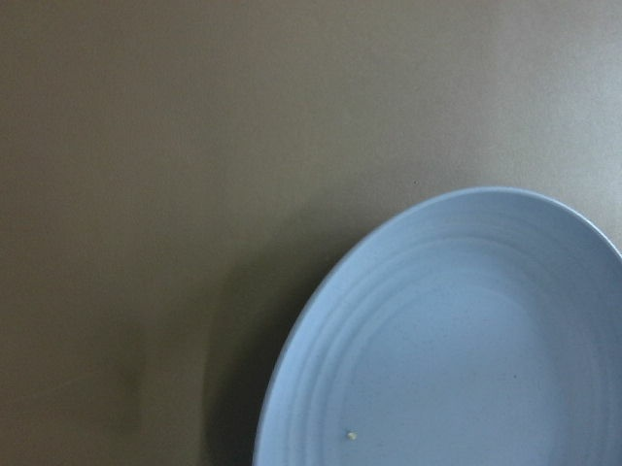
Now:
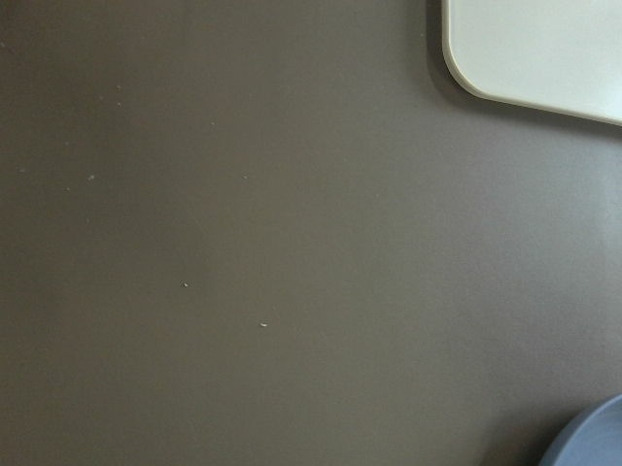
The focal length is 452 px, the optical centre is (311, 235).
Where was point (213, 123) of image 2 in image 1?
out of view
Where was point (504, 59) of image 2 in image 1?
out of view
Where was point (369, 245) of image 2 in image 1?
out of view
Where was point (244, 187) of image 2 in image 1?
out of view
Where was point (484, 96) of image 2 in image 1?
out of view
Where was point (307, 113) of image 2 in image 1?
out of view
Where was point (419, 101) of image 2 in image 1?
out of view
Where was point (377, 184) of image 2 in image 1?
out of view
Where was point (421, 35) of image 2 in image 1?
out of view
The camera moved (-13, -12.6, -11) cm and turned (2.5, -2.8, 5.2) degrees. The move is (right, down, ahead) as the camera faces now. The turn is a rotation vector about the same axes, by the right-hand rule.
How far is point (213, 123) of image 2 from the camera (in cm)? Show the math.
Match in image 1: out of view, so can't triangulate
Depth by eye ≈ 26.3 cm
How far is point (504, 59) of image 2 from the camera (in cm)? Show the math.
Match in image 1: out of view, so can't triangulate
Depth by eye ≈ 33.1 cm
